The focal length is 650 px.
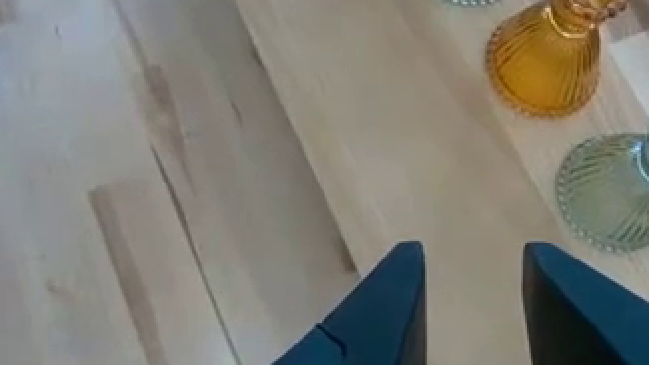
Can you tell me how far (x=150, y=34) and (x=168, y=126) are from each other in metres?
0.067

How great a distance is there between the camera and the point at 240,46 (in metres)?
0.447

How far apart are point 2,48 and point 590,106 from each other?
1.235 feet

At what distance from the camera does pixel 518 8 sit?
40.0 cm

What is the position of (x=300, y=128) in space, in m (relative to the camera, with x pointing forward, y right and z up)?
(0.381, -0.012, 0.031)

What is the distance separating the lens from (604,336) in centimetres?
7.0

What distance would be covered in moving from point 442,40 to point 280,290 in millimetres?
182

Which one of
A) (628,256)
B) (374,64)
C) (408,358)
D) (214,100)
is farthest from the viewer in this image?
(214,100)

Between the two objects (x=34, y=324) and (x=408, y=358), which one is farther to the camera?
(x=34, y=324)

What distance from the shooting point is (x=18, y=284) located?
40.9 cm

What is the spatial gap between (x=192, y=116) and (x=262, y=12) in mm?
82

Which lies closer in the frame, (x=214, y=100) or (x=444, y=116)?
(x=444, y=116)

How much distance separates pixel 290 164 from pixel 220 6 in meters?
0.123

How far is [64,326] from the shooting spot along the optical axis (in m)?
0.401

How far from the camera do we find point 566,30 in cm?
32.5

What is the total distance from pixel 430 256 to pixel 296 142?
12.3 centimetres

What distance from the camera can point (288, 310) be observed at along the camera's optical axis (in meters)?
0.398

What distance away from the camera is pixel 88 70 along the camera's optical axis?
44.6 centimetres

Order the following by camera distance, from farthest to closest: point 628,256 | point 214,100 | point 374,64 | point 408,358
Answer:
point 214,100 > point 374,64 > point 628,256 > point 408,358

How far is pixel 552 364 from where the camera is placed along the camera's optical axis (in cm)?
8.8

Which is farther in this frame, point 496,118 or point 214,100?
point 214,100

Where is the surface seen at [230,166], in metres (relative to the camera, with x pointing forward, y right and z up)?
(0.424, -0.057, 0.010)

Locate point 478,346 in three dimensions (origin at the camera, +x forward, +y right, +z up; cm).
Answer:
(34.2, 8.3, -8.8)
